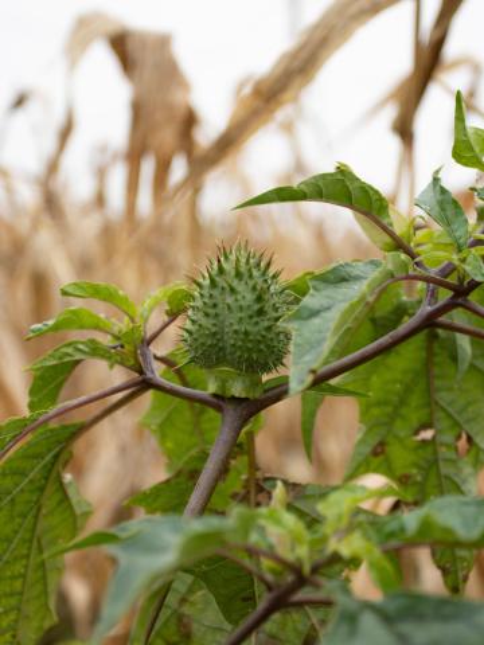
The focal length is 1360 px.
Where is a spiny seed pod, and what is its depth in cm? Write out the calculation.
Position in the image: (237, 321)
Endpoints: (234, 395), (241, 245)
Size in pixels = √((241 − 234)² + (395 − 245)²) = 150 px
Actual size ≈ 5.9 cm
Depth = focal length × actual size ÷ size in pixels = 1360 × 5.9 ÷ 150 = 53.5 cm
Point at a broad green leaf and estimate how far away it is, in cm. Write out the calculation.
Position in the image: (152, 556)
Endpoints: (93, 637), (223, 518)
Size in pixels = √((223 − 93)² + (637 − 518)²) = 176 px
Actual size ≈ 4.8 cm
Depth = focal length × actual size ÷ size in pixels = 1360 × 4.8 ÷ 176 = 37.1 cm
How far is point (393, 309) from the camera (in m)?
0.601
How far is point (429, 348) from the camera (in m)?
0.616
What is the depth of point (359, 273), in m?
0.476
